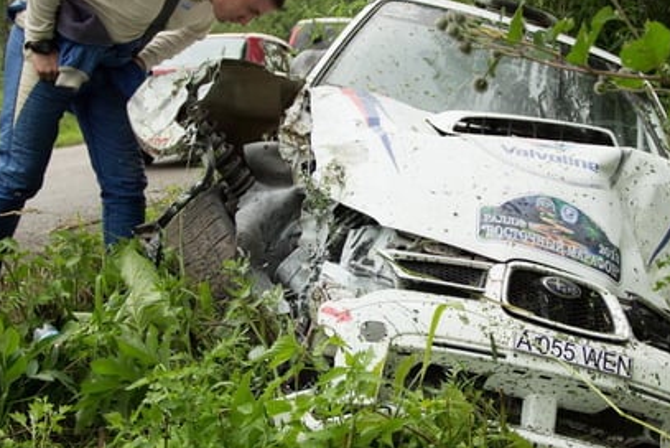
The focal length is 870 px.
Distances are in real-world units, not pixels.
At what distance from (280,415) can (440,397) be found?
41 centimetres

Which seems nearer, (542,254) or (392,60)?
(542,254)

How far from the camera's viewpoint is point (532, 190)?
3018 mm

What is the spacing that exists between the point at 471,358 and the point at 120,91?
8.10 ft

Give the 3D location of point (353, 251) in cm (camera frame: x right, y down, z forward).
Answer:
(6, 9, 299)

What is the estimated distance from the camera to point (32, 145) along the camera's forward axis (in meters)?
3.81

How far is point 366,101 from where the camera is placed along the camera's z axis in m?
3.62

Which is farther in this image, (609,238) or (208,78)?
(208,78)

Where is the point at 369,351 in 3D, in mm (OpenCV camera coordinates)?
(89, 324, 2207)

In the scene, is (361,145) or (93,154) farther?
(93,154)

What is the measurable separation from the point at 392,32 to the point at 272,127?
754 mm

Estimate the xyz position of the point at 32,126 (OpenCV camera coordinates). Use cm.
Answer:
(-128, -42, 382)

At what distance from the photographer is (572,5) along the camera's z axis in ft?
20.1

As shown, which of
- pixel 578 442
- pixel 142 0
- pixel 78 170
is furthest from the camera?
pixel 78 170

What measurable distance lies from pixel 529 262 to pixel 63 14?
231 cm

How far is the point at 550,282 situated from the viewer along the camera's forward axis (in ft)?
8.66

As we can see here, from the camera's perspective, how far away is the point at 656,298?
2.92m

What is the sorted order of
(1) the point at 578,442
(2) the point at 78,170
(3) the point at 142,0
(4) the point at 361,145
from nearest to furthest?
(1) the point at 578,442 → (4) the point at 361,145 → (3) the point at 142,0 → (2) the point at 78,170

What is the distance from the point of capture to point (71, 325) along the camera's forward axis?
10.0 feet

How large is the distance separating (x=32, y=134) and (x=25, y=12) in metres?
0.58

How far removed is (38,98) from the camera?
12.5ft

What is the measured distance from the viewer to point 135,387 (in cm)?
258

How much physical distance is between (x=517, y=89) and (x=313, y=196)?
118 cm
